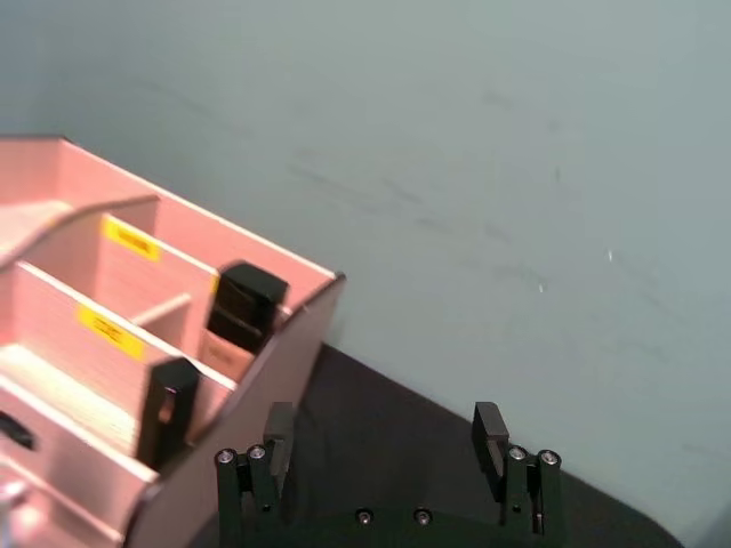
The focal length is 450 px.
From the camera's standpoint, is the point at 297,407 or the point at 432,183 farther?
the point at 432,183

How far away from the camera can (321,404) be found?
15.58 inches

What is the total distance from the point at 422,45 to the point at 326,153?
13.0 centimetres

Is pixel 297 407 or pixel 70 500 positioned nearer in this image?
pixel 70 500

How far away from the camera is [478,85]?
0.37m

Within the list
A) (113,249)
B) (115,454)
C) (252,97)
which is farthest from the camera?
(252,97)

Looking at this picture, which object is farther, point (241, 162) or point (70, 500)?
point (241, 162)

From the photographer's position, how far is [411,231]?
1.418 feet

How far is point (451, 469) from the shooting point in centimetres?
38.0

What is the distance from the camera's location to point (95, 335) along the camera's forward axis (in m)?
0.26

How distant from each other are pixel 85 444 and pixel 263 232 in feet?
1.03

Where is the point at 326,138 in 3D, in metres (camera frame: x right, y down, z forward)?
(-0.035, -0.132, 0.436)

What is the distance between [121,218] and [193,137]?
0.630 feet

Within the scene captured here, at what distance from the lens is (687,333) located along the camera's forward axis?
1.219 feet

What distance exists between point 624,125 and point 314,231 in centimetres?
28.9

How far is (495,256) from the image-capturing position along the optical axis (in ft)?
1.35

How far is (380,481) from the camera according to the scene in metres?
0.34

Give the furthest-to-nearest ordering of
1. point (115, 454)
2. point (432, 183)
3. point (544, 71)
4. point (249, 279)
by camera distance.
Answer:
point (432, 183) > point (544, 71) > point (249, 279) > point (115, 454)

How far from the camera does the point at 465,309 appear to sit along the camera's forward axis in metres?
0.44

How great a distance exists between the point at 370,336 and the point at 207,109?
295 mm

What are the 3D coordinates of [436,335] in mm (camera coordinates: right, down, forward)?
(75, 61, 453)

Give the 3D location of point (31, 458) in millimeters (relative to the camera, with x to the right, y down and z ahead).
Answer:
(-163, 91, 219)

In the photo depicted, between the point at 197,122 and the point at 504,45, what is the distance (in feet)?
1.04
